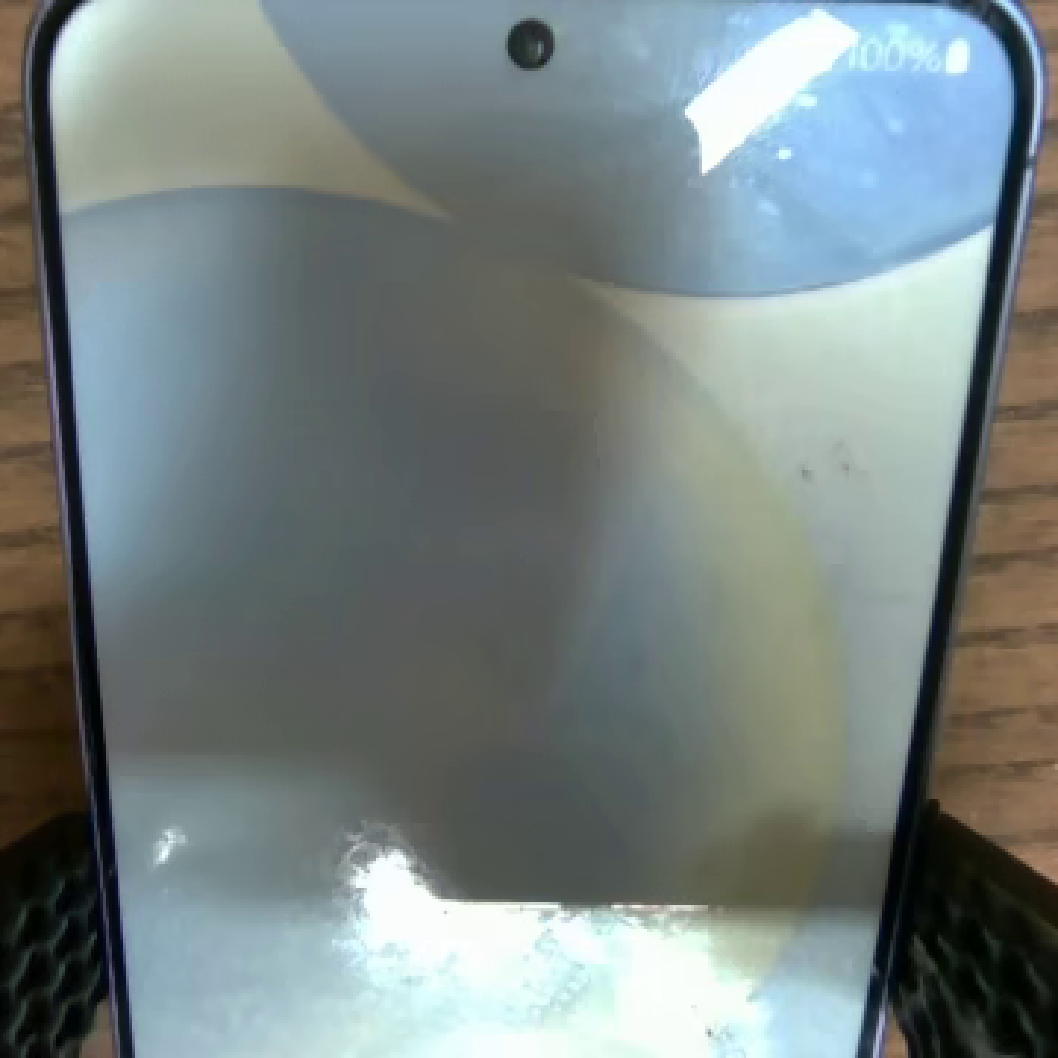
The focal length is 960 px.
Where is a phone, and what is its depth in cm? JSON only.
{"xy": [527, 274], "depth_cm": 7.3}
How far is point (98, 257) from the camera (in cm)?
7.3
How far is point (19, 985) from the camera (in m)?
0.076
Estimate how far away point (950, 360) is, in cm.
7.3
